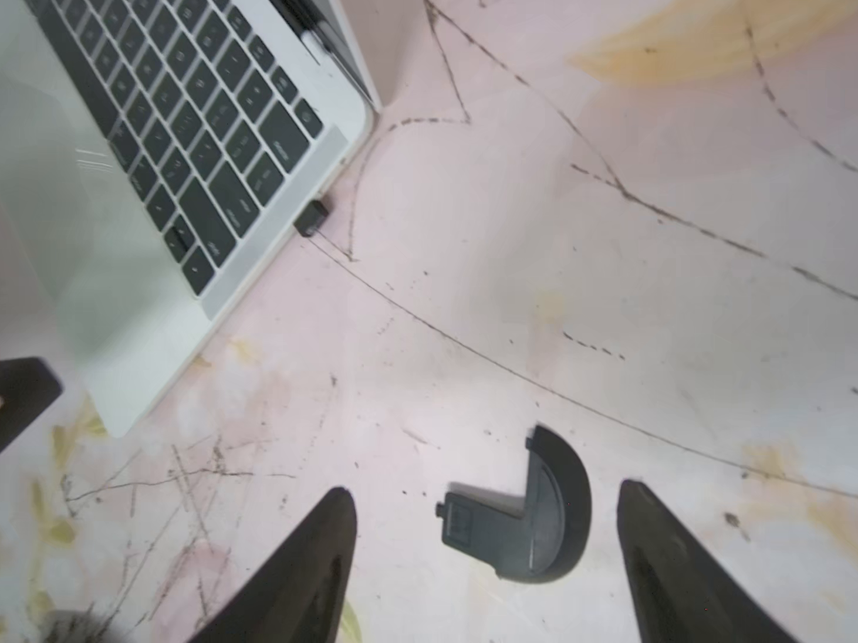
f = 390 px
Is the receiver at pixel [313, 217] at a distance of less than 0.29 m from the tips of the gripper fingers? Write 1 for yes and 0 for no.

1

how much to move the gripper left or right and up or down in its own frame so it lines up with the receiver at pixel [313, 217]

left: 0.072 m, up: 0.037 m

